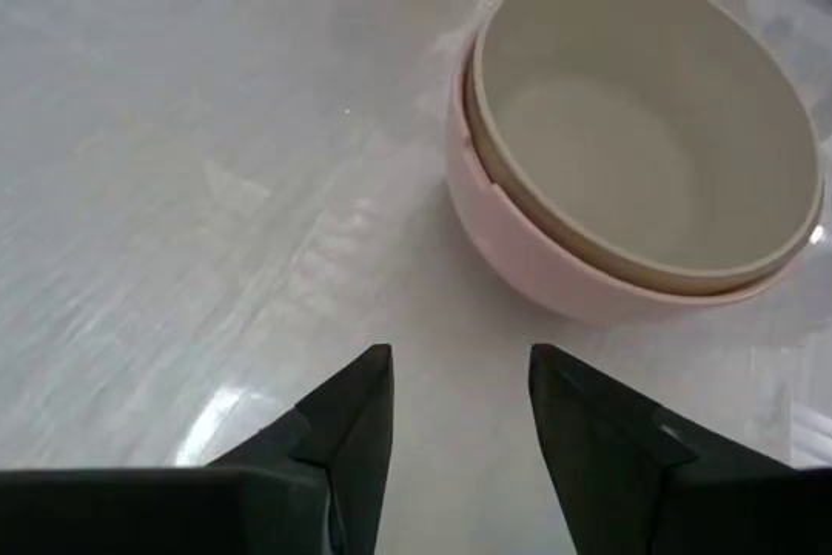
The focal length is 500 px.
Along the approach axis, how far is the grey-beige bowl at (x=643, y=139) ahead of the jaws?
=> 20.3 centimeters
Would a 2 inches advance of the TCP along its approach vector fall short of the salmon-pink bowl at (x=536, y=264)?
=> yes
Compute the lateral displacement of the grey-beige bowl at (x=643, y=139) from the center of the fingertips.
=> 12.1 centimeters right
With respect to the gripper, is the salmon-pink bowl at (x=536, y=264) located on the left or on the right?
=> right
